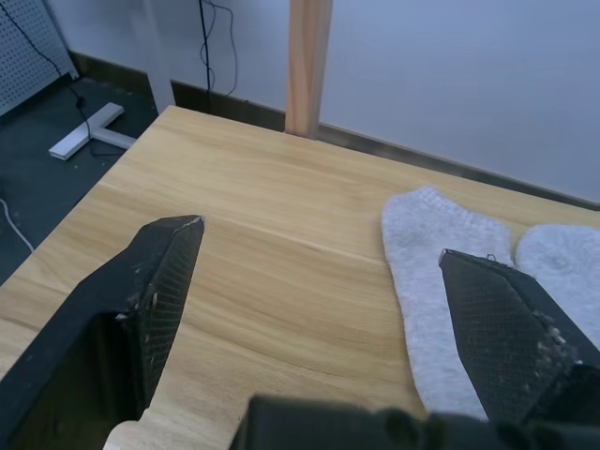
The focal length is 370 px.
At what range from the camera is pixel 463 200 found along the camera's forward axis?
0.287 m

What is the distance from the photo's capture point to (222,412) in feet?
0.677

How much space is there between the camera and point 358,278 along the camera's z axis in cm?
25.2

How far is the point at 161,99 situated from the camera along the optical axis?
973 mm

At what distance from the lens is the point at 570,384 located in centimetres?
6.1

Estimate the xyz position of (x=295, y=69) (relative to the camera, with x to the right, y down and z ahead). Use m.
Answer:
(-0.002, -0.128, 0.304)

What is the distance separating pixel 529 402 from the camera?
6.7 centimetres

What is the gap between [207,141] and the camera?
1.180 ft

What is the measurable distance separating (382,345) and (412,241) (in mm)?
76

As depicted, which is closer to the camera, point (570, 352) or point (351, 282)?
point (570, 352)

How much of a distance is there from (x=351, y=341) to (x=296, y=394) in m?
0.044

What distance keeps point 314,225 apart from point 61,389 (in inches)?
9.22

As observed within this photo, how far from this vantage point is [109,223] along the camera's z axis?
0.943ft

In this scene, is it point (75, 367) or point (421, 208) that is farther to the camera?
point (421, 208)

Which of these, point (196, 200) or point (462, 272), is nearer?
point (462, 272)

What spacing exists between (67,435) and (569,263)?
271mm

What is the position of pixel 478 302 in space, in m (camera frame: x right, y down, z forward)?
(0.042, 0.018, 0.085)

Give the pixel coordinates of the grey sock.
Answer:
[434,273]
